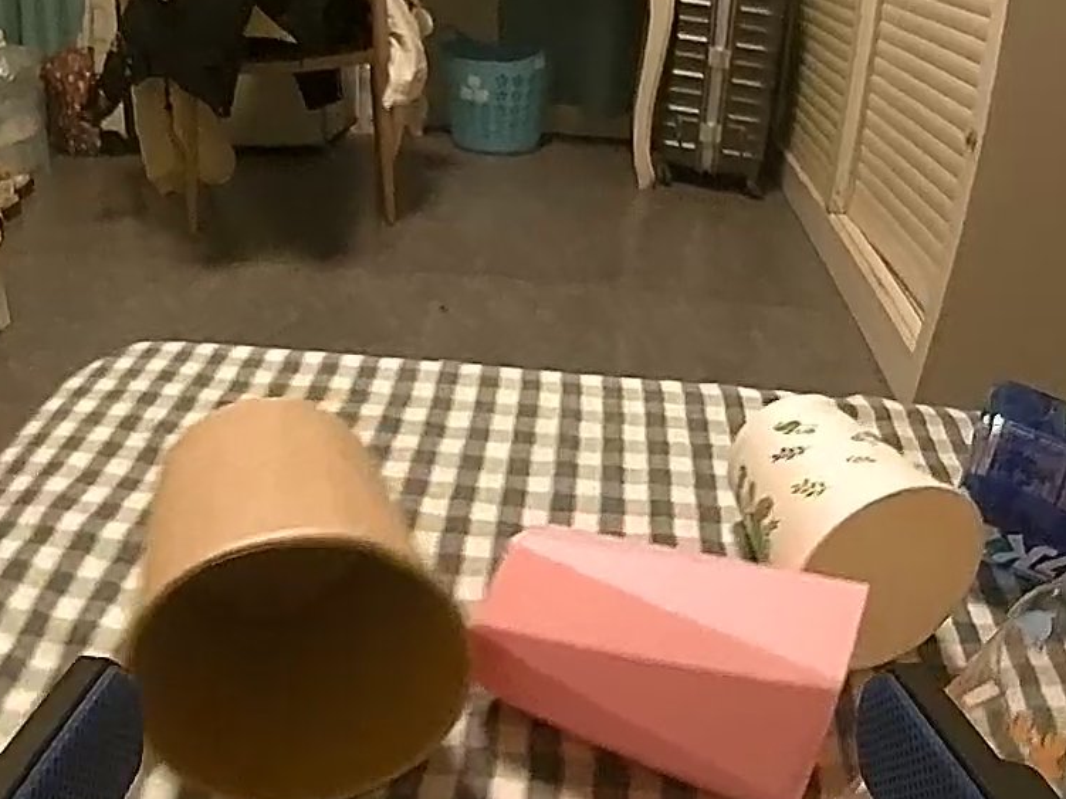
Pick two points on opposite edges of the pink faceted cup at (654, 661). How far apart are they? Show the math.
Real size: about 5.6 cm
Edge pixels: (629, 760), (682, 551)
Size in pixels = sqrt((682 - 629)^2 + (760 - 551)^2) = 216 px
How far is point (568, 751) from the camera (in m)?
0.235
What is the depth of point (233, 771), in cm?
21.0
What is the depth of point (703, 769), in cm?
19.8
